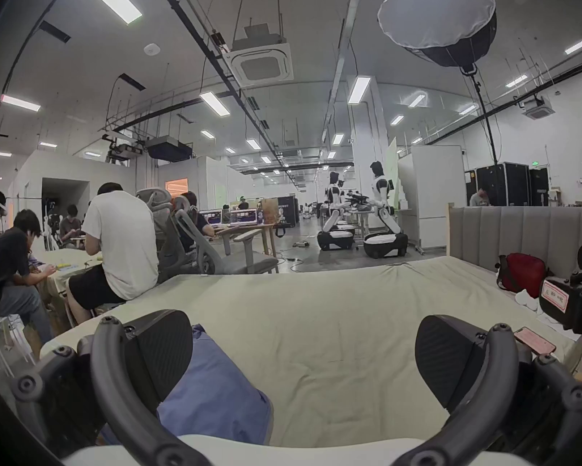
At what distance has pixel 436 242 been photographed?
2873 millimetres

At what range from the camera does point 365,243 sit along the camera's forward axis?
10.293ft

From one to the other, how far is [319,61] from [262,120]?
12.173 ft

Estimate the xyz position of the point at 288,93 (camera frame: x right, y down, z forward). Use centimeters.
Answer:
(-14.6, -472.2, 592.8)

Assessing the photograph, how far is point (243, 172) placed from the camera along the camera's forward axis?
8.355m

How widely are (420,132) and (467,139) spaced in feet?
6.545

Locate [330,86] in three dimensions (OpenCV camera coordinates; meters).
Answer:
(1.248, -4.759, 5.486)

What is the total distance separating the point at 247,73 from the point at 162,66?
11.156 ft

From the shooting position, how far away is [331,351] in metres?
0.539

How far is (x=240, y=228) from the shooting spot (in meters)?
2.041

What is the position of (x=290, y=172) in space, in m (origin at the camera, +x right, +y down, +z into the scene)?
(-0.028, -2.463, 8.111)

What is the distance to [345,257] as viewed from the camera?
337.1 cm

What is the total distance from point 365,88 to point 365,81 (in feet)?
0.942

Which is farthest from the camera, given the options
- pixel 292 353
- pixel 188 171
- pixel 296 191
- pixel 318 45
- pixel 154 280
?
pixel 296 191

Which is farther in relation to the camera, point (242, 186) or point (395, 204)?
point (242, 186)

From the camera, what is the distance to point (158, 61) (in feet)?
11.005

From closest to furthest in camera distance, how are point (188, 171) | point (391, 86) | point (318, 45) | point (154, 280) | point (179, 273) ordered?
point (154, 280) → point (179, 273) → point (318, 45) → point (391, 86) → point (188, 171)

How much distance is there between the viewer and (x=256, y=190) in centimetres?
839.4

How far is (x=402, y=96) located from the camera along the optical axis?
544.7cm

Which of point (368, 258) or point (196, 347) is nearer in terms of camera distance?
point (196, 347)

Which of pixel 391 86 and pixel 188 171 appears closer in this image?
pixel 391 86

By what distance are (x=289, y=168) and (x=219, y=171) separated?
2.824 m

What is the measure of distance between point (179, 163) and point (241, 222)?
6271mm
